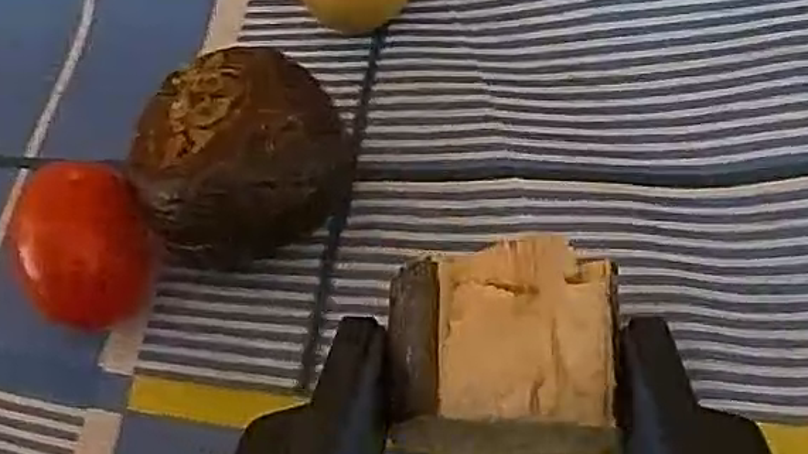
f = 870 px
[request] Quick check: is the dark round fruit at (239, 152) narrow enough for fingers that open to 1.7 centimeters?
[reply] no
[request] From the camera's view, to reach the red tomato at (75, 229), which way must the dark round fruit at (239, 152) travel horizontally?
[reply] left
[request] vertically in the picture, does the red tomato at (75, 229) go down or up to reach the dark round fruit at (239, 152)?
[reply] up
